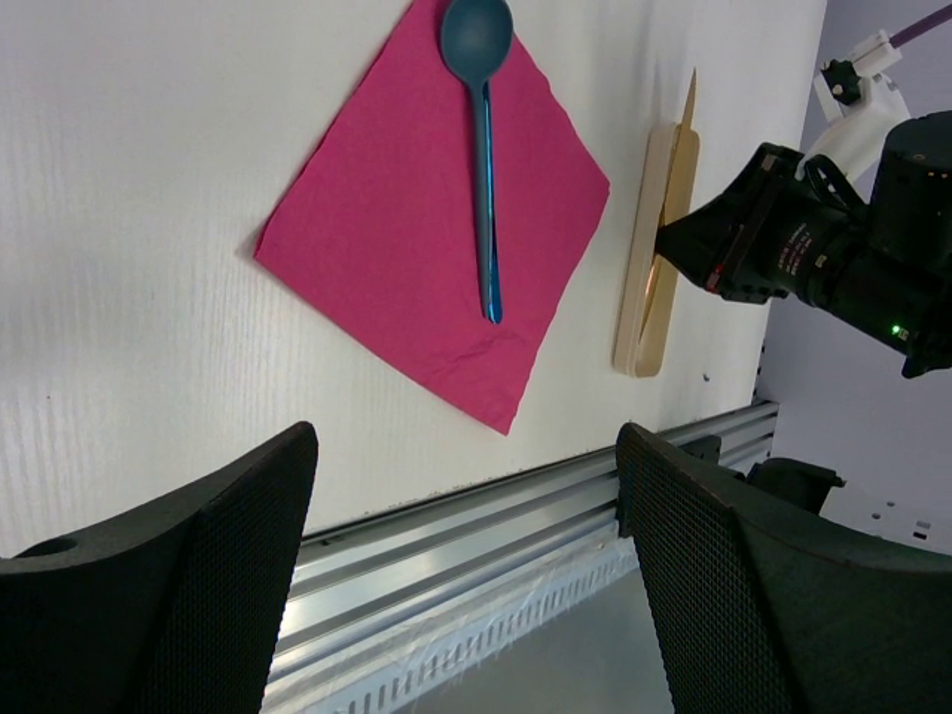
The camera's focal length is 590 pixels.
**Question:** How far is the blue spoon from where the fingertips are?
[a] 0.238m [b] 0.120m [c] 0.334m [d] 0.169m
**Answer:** a

